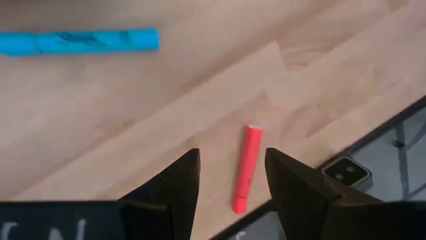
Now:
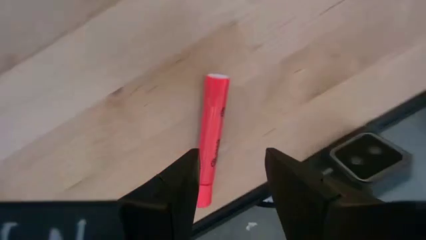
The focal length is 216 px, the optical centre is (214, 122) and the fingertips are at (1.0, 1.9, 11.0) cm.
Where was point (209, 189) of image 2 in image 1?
[244, 200]
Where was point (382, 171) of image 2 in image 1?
[355, 183]
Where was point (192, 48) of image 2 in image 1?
[239, 109]
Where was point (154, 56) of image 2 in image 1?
[216, 115]
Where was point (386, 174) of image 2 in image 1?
[357, 185]
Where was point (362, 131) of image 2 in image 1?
[341, 155]
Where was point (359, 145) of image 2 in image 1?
[340, 165]
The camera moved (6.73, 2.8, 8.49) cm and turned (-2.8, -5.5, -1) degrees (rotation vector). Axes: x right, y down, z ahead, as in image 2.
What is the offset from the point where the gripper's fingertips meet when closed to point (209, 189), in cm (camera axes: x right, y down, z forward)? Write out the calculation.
In image 1: (244, 200)
Lens distortion: small
Without the rotation = (244, 200) rotated by (2.8, 5.5, 1) degrees = (264, 190)
Disparity in x = 264 − 209 = 55 px
Pixels from centre = 264 − 214 = 50 px
Depth = (focal length × move right − pixels from centre × move ahead) ÷ disparity = (216 × 6.73 − 50 × 8.49) ÷ 55 = (1453.68 − 424.5) ÷ 55 = 1029.18 ÷ 55 = 18.7 cm
Right of the camera = (x − centre x) × depth ÷ focal length = (209 − 214) × 18.7 ÷ 216 = -0.4 cm
Down from the camera = (y − centre y) × depth ÷ focal length = (189 − 122) × 18.7 ÷ 216 = 5.8 cm
From the fingertips = (right, down, depth) − fingertips = (-0.4, 5.8, 18.7) − (1.0, 1.9, 11.0) = (-1.4, 3.9, 7.7) cm
Between the fingers? no
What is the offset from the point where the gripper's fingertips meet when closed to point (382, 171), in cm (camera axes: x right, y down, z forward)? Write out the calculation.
In image 1: (355, 183)
Lens distortion: small
Without the rotation = (355, 183) rotated by (2.8, 5.5, 1) degrees = (383, 178)
Disparity in y = 178 − 171 = 7 px, too small to triangulate
Depth ≈ 17.2 cm
Right of the camera = (x − centre x) × depth ÷ focal length = (382 − 214) × 17.2 ÷ 216 = 13.4 cm
Down from the camera = (y − centre y) × depth ÷ focal length = (171 − 122) × 17.2 ÷ 216 = 3.9 cm
From the fingertips = (right, down, depth) − fingertips = (13.4, 3.9, 17.2) − (1.0, 1.9, 11.0) = (12.4, 2.0, 6.2) cm
Between the fingers? no
